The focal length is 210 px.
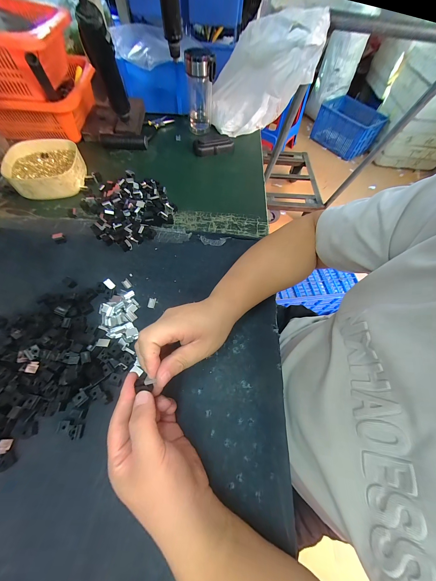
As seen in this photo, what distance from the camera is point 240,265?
33.2 cm

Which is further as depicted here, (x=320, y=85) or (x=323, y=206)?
(x=320, y=85)

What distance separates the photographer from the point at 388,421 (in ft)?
0.696

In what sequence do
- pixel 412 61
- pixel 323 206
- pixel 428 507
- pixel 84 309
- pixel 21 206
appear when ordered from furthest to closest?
pixel 412 61 > pixel 323 206 > pixel 21 206 > pixel 84 309 > pixel 428 507

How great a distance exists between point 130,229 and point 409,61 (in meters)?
2.724

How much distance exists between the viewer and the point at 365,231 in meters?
0.270

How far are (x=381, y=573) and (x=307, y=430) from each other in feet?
0.376

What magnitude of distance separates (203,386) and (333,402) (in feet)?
0.549

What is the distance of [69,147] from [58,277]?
346mm

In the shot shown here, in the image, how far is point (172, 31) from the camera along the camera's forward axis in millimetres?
496

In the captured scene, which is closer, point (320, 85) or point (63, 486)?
point (63, 486)

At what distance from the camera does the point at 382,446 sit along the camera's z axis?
0.214 metres

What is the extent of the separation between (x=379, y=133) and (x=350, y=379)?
2.509 metres

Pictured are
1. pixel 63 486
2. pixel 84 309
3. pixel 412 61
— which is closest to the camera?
pixel 63 486

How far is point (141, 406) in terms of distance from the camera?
0.204 meters

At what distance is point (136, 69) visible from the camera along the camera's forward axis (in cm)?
57.3

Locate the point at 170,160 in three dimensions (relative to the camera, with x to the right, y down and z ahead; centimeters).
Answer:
(-12.8, -34.9, 57.0)

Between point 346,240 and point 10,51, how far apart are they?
0.674 metres

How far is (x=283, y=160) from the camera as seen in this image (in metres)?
1.520

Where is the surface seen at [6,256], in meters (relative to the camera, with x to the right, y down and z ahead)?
(-0.380, -0.060, 0.376)

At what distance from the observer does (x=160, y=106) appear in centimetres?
65.7

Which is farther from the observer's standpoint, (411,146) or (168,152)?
(411,146)

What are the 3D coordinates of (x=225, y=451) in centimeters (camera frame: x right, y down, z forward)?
(1.0, 20.2, 25.8)
